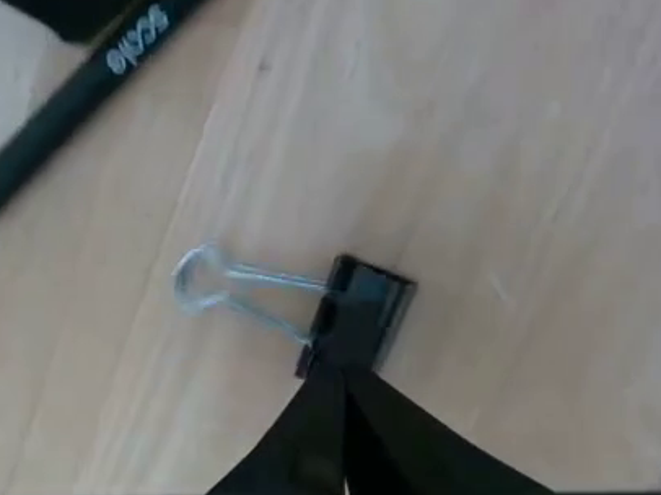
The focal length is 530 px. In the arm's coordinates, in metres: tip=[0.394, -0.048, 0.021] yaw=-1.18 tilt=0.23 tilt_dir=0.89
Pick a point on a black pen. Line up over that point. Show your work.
Black pen: at (157, 15)
Where the gripper would land: (336, 354)
Gap right in the image ≈ -0.042 m
Gap up in the image ≈ 0.079 m
Image right, in the arm's axes = (cos(yaw), sin(yaw)) = (cos(-1.18), sin(-1.18)) = (0.381, -0.925)
Image up, in the arm's axes = (-sin(yaw), cos(yaw)) = (0.925, 0.381)
Move = gap right · image right + gap up · image up = -0.042 · (0.381, -0.925) + 0.079 · (0.925, 0.381) = (0.057, 0.069) m
Target = tip + move = (0.394, -0.048) + (0.057, 0.069) = (0.451, 0.021) m
Length of the move = √(0.057² + 0.069²) = 0.089 m
Already lined up (within 0.02 m)? 0.089 ≥ 0.02, so no
